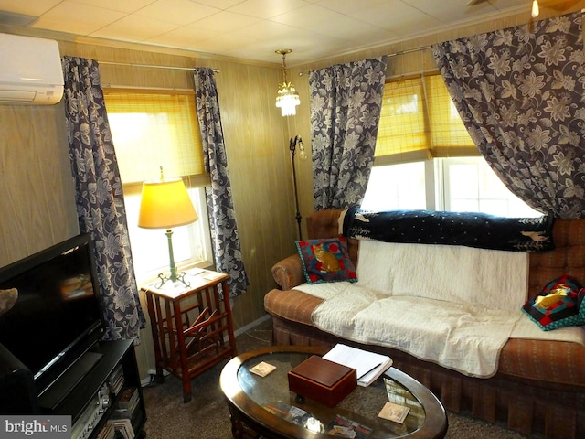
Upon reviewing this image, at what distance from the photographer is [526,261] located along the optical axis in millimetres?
2779

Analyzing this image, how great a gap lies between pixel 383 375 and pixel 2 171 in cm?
226

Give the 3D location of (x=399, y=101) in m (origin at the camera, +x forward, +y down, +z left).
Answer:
(3.45, -0.94, -0.85)

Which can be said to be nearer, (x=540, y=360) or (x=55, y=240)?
(x=540, y=360)

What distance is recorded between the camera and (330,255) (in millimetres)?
3479

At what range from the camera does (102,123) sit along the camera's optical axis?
2699 mm

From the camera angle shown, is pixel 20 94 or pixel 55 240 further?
pixel 55 240

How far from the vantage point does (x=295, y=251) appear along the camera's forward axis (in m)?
4.31

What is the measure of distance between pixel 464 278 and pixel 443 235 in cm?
33

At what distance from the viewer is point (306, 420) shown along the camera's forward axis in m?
1.85

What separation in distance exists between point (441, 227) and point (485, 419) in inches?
49.5

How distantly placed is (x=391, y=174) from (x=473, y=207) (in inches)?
28.5

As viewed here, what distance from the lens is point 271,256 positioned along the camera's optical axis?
13.5 feet

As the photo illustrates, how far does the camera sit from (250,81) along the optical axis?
3783 mm

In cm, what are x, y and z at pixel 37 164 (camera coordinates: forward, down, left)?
(251, -32, 147)

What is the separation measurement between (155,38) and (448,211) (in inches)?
93.8

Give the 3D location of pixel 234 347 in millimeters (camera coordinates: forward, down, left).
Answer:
(3150, 919, 419)

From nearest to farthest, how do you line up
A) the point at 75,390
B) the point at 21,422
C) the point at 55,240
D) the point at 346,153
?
the point at 21,422
the point at 75,390
the point at 55,240
the point at 346,153

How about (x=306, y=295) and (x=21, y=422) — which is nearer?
(x=21, y=422)

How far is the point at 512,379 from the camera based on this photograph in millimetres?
2227

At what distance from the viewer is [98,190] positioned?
2660mm

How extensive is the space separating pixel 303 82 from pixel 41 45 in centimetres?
229

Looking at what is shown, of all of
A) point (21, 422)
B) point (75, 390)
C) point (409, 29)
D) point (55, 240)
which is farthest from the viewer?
point (409, 29)
